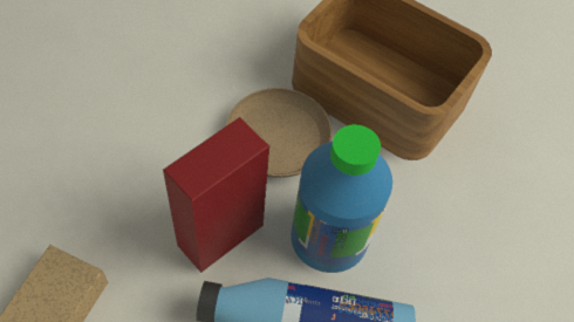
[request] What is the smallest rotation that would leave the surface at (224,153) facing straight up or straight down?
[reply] roughly 0°
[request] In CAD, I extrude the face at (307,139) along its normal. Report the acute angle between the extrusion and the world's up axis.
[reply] roughly 0°
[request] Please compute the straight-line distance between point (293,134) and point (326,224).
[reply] roughly 148 millimetres
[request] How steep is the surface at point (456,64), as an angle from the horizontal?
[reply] roughly 90°
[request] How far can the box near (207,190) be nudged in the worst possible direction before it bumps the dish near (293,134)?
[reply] roughly 25 millimetres
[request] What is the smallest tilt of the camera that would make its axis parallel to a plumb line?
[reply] roughly 32°
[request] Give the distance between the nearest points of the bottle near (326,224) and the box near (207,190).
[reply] roughly 23 millimetres
